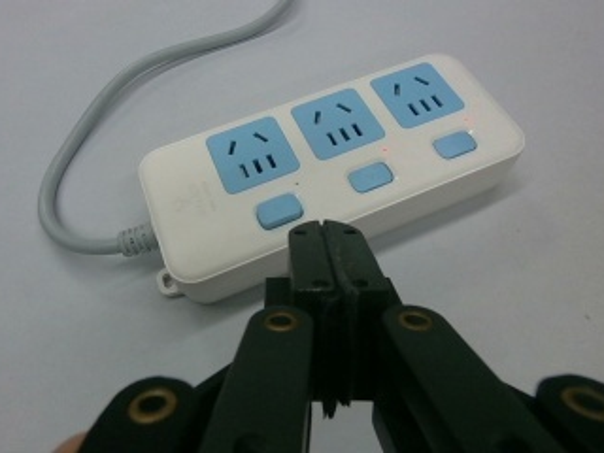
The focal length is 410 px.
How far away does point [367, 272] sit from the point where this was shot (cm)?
About 8.8 cm
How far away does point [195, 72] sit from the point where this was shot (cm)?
About 25.0 cm
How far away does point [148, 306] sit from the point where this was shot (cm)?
About 18.1 cm
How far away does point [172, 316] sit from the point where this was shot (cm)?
About 17.9 cm
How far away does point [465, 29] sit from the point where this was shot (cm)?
About 26.4 cm
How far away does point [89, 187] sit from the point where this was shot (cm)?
About 21.1 cm
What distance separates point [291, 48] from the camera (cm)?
About 25.8 cm
